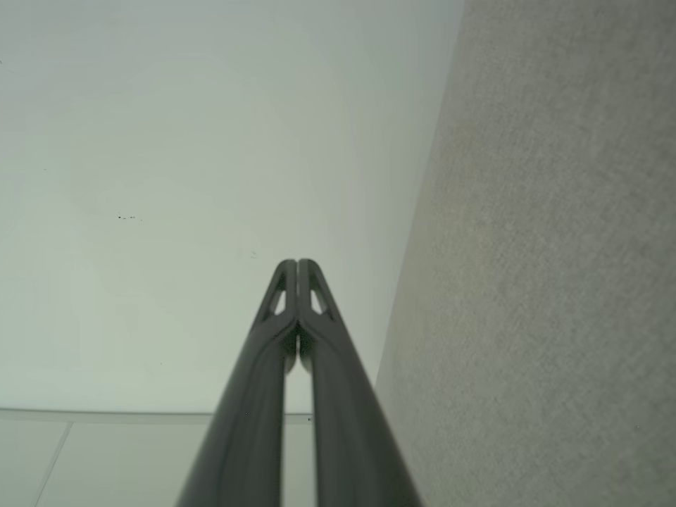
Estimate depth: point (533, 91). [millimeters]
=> Somewhere near 204 millimeters.
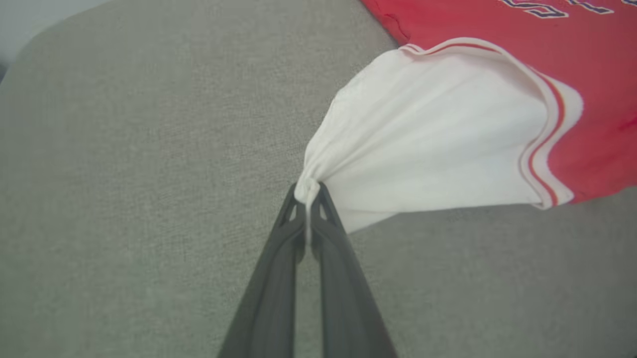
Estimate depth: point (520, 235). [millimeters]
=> Somewhere near 159 millimeters.
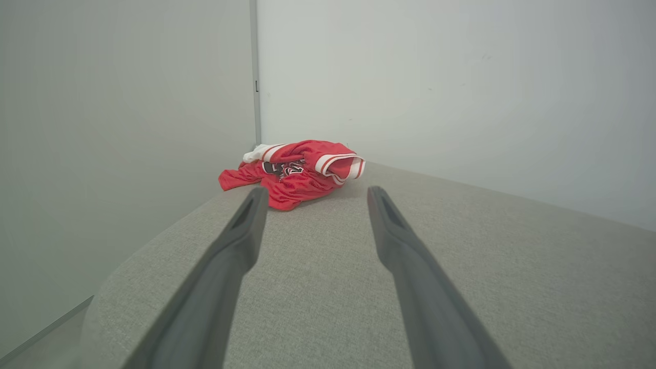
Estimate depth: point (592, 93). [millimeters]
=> Somewhere near 527 millimeters.
